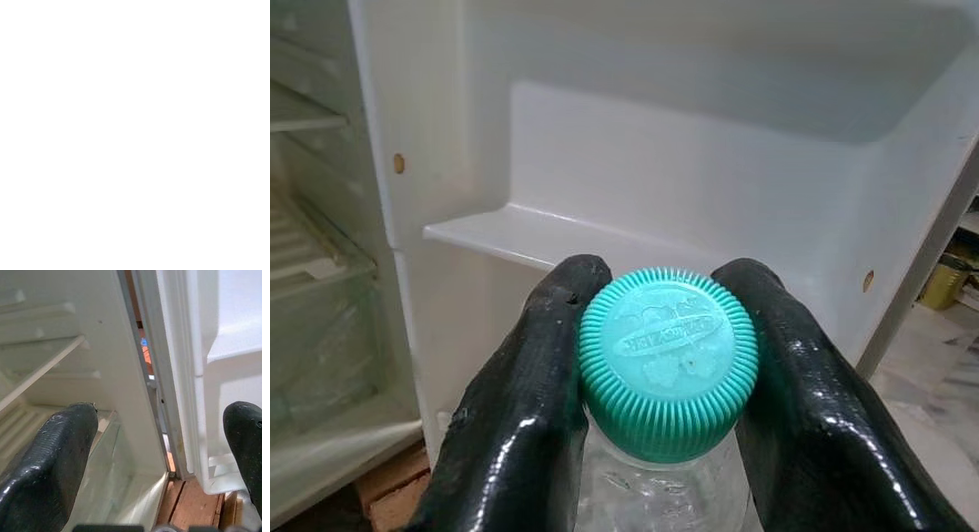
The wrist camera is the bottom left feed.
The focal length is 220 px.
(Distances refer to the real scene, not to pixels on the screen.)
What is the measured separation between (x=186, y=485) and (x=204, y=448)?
0.892ft

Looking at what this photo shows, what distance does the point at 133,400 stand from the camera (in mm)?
460

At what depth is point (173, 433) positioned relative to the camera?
477 mm

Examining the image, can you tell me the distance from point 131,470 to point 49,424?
0.558 metres

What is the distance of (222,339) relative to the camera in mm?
302

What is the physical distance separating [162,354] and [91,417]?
28.5 cm

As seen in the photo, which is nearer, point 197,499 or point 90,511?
point 90,511

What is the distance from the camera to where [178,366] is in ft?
1.113

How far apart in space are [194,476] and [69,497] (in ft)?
2.003

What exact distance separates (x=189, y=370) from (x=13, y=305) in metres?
0.323

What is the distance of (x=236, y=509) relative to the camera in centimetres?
67.2

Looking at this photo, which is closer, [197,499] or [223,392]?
[223,392]

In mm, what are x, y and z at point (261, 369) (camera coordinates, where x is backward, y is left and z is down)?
(-375, -231, -56)

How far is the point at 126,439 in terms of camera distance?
0.548 m

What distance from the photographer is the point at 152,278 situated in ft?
0.956

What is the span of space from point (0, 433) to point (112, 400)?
0.799 feet

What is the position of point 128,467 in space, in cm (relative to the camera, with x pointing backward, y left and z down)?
(-58.3, 0.6, 17.3)

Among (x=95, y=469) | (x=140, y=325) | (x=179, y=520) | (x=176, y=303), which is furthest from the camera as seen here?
(x=179, y=520)

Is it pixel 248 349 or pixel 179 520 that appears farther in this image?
pixel 179 520

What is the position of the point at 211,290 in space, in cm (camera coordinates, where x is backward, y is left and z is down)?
(-29.4, -10.9, -15.1)

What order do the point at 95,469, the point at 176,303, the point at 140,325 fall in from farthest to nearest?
the point at 95,469, the point at 140,325, the point at 176,303

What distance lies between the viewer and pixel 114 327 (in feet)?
1.203

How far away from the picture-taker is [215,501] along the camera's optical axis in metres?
0.564
